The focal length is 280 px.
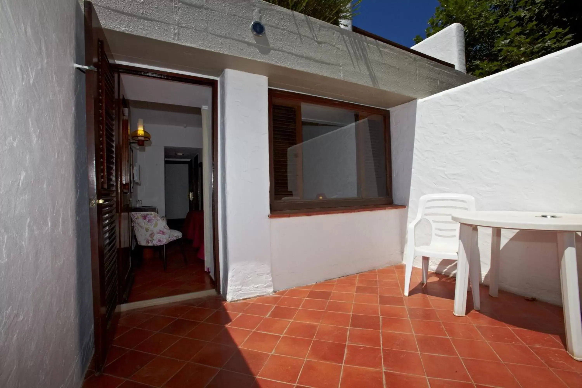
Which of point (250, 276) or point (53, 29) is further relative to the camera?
point (250, 276)

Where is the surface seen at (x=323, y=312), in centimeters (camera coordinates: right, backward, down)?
(27, -232, 99)

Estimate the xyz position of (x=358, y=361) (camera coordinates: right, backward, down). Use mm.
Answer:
(401, -1662, 1005)

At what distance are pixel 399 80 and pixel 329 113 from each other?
36.7 inches

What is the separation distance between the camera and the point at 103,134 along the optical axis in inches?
67.3

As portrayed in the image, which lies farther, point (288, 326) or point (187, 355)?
point (288, 326)

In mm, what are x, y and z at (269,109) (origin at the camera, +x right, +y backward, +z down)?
(-220, -2904, -887)

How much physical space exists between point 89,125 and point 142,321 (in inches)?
62.3

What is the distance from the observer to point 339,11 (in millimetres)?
3141

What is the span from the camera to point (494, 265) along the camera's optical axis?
2.53 metres

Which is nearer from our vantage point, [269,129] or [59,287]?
[59,287]

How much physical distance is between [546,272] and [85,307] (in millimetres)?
3509

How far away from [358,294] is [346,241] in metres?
0.66

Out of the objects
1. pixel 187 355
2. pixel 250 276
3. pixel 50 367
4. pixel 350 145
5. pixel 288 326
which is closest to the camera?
pixel 50 367

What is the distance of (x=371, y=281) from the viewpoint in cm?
304

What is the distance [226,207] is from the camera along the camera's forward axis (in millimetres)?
2537

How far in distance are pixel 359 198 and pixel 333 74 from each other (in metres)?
1.53

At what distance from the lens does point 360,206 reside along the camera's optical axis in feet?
11.5

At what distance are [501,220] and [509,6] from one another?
8834 millimetres

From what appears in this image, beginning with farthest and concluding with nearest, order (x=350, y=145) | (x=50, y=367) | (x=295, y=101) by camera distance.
(x=350, y=145) > (x=295, y=101) > (x=50, y=367)

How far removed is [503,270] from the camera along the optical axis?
2682 millimetres

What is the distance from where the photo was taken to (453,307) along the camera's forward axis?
235 centimetres

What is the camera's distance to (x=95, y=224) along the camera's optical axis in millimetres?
1544
